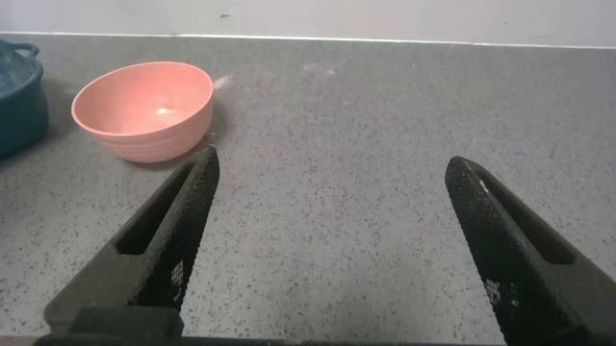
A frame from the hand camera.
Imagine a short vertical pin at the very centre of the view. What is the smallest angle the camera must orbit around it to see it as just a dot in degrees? 44
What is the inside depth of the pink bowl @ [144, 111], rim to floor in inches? 2
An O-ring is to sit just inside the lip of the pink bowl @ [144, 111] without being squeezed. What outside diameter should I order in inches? 5
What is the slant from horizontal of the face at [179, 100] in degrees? 55
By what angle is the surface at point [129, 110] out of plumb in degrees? 36
